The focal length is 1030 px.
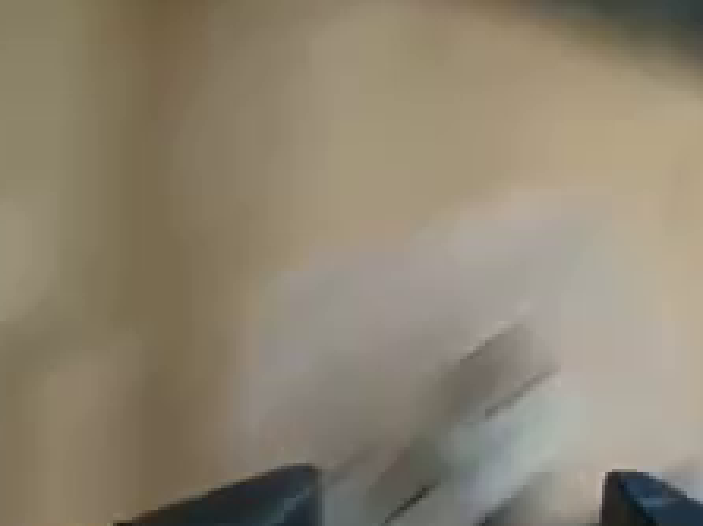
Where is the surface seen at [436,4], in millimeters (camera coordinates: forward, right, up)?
(494, 41, 122)

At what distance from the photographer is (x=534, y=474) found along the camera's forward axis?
393 millimetres

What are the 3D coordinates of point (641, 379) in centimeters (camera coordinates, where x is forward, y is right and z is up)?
(44.5, 12.8, -5.2)

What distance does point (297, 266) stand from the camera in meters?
0.387

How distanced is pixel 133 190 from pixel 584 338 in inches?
7.92

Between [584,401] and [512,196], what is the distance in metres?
0.098

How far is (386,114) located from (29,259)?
173 mm

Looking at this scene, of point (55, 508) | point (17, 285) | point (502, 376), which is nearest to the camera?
point (55, 508)

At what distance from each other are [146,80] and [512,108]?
0.180 m

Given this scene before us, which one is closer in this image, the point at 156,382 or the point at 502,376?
the point at 156,382

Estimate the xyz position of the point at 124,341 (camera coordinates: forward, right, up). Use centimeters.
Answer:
(33.9, -7.5, -2.6)

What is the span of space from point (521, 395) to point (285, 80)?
6.34 inches

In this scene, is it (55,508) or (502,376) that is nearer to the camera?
(55,508)

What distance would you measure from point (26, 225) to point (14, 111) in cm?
4.5

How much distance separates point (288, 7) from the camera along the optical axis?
0.446m

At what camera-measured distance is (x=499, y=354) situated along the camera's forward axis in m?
0.413

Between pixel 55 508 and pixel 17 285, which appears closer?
pixel 55 508

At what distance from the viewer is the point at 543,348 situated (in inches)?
16.82

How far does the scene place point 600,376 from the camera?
1.425 feet

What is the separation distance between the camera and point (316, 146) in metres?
0.419

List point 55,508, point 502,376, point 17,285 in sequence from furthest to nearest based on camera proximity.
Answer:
point 502,376 → point 17,285 → point 55,508

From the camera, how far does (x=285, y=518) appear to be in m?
0.092

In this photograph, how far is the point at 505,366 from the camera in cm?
41.1
